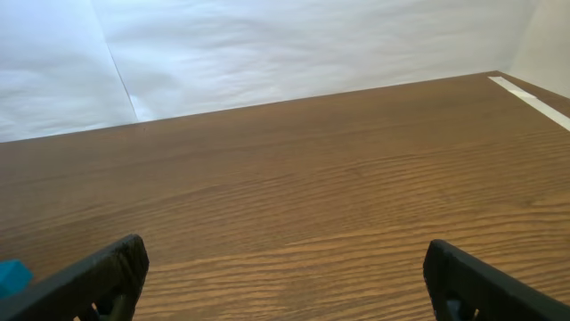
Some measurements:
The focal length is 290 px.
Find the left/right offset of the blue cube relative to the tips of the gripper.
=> Left by 27.3 centimeters.
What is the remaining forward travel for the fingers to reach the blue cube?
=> 9.1 centimeters.
